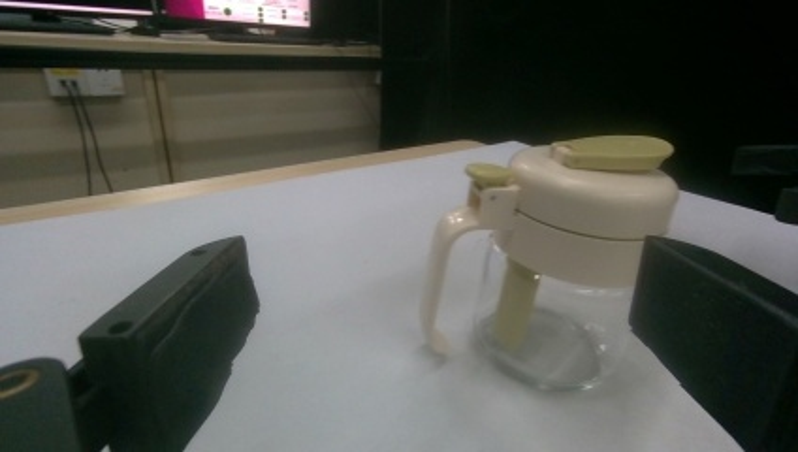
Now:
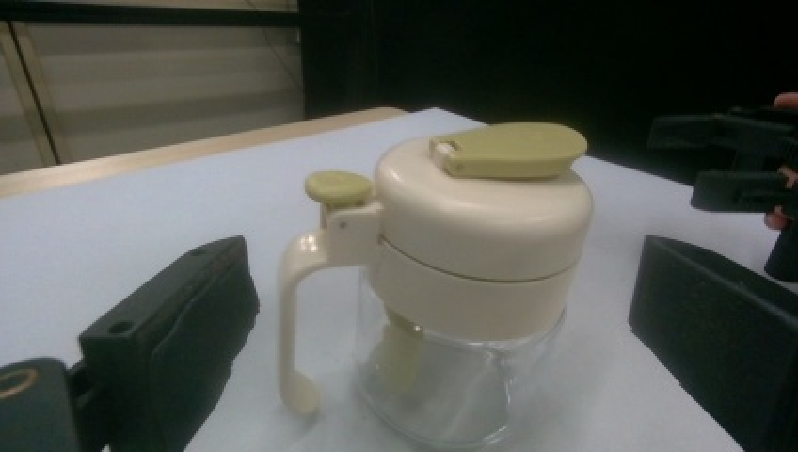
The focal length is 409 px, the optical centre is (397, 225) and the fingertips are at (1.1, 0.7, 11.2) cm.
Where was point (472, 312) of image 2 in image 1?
[584, 261]
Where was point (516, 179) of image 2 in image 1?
[618, 171]
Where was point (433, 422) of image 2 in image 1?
[542, 366]
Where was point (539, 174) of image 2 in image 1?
[635, 168]
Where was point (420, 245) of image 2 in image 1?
[548, 212]
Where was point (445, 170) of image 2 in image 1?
[564, 164]
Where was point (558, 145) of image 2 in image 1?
[649, 149]
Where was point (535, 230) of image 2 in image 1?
[634, 203]
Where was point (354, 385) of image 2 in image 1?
[472, 341]
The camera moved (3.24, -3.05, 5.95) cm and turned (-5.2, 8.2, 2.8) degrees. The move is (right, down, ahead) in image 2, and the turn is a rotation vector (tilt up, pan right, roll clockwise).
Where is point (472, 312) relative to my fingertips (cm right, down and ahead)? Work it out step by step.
In image 1: (584, 261)
Lens distortion: small
With the camera's turn undone = (584, 261) rotated by (5.2, -8.2, -2.8) degrees = (517, 216)
Disparity in y = 216 - 312 = -96 px
Pixels from centre = 216 - 225 = -9 px
Depth = (focal length · move down - pixels from centre · move ahead) / disparity = (409 · (-3.05) - (-9) · 5.95) / (-96) = (-1247.45 - (-53.55)) / (-96) = -1193.9 / (-96) = 12.4 cm
Right of the camera = (x - centre x) · depth / focal length = (472 - 397) · 12.4 / 409 = 2.3 cm
Down from the camera = (y - centre y) · depth / focal length = (312 - 225) · 12.4 / 409 = 2.6 cm
From the fingertips = (right, down, depth) - fingertips = (2.3, 2.6, 12.4) - (1.1, 0.7, 11.2) = (1.2, 1.9, 1.2) cm
If I closed now, would that point be between the fingertips? no
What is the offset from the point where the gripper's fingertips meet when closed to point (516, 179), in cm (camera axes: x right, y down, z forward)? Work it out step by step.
In image 1: (618, 171)
Lens distortion: small
With the camera's turn undone = (618, 171) rotated by (5.2, -8.2, -2.8) degrees = (547, 128)
Disparity in y = 128 - 179 = -51 px
Pixels from centre = 128 - 225 = -97 px
Depth = (focal length · move down - pixels from centre · move ahead) / disparity = (409 · (-3.05) - (-97) · 5.95) / (-51) = (-1247.45 - (-577.15)) / (-51) = -670.3 / (-51) = 13.1 cm
Right of the camera = (x - centre x) · depth / focal length = (516 - 397) · 13.1 / 409 = 3.8 cm
Down from the camera = (y - centre y) · depth / focal length = (179 - 225) · 13.1 / 409 = -1.5 cm
From the fingertips = (right, down, depth) - fingertips = (3.8, -1.5, 13.1) - (1.1, 0.7, 11.2) = (2.7, -2.2, 1.9) cm
If I closed now, would that point be between the fingertips? no
